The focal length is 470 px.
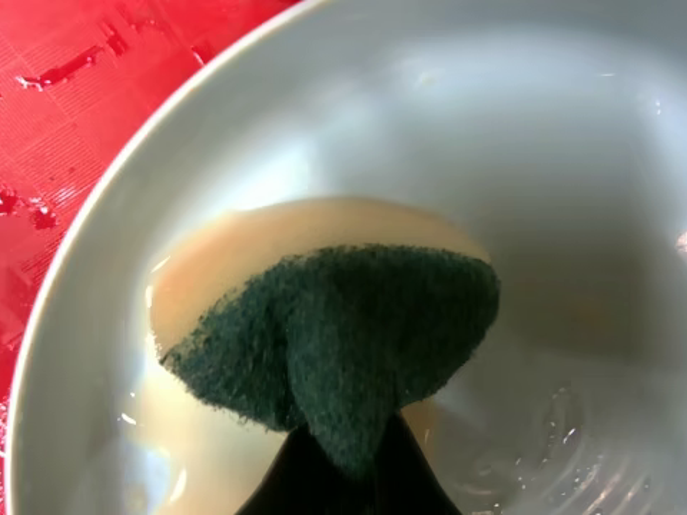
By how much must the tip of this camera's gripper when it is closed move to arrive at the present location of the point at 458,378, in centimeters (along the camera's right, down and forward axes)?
(2.4, -0.8, 0.6)

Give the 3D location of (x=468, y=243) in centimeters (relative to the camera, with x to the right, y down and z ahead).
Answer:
(2.6, -0.3, 9.6)

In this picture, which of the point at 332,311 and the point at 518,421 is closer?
the point at 332,311

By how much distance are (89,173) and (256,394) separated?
0.051m

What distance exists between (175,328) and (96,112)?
4.2 cm

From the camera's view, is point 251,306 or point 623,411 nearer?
point 251,306

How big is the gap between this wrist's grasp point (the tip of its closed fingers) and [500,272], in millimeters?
45

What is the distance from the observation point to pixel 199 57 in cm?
8.6

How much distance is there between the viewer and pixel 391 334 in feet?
0.266

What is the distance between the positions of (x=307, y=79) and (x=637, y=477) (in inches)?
4.76

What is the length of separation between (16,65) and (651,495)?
166 millimetres

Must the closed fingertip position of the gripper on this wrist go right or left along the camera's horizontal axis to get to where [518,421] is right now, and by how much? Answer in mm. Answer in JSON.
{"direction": "right", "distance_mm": 39}

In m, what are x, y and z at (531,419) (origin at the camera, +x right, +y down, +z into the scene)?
(0.044, 0.038, 0.106)

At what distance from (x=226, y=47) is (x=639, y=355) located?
113mm

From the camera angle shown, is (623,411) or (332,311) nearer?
(332,311)

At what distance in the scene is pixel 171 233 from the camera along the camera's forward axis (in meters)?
0.086

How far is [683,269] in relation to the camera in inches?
4.10

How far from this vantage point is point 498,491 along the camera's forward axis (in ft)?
0.353

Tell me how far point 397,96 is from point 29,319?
0.082 metres

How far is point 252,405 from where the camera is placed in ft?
0.280

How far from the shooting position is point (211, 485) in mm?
98

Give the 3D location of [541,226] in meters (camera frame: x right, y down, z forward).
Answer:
(0.043, -0.007, 0.098)

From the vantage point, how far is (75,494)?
0.303 feet

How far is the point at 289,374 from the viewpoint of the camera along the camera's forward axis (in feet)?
0.269
